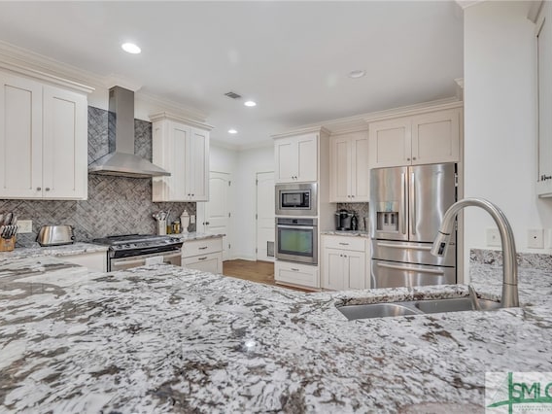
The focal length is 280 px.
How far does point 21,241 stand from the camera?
2.55 meters

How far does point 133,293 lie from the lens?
100 cm

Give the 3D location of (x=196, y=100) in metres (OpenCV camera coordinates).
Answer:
(-1.04, -1.40, 3.72)

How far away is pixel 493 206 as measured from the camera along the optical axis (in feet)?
3.35

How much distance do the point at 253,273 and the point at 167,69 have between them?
366 centimetres

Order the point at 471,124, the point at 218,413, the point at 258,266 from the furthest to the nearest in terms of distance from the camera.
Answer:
1. the point at 258,266
2. the point at 471,124
3. the point at 218,413

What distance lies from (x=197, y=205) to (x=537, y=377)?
4.29 meters

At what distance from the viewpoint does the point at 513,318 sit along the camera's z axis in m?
0.84

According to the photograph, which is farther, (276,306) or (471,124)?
(471,124)

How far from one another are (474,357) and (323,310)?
0.39 metres

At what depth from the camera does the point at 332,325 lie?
2.47 feet

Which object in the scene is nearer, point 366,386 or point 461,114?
point 366,386

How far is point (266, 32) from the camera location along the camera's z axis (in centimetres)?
229

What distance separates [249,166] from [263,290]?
18.2 feet

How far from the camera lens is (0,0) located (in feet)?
6.30

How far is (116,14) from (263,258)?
502cm

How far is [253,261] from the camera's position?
6.34 m

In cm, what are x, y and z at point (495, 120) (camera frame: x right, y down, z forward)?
(135, -53, 176)

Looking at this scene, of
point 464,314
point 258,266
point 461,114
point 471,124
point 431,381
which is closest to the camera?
point 431,381

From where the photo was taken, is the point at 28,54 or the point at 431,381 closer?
the point at 431,381

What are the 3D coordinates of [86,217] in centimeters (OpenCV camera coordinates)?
(-202, 11, 302)

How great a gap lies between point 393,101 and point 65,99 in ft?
12.1

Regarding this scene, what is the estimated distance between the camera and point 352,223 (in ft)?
14.9
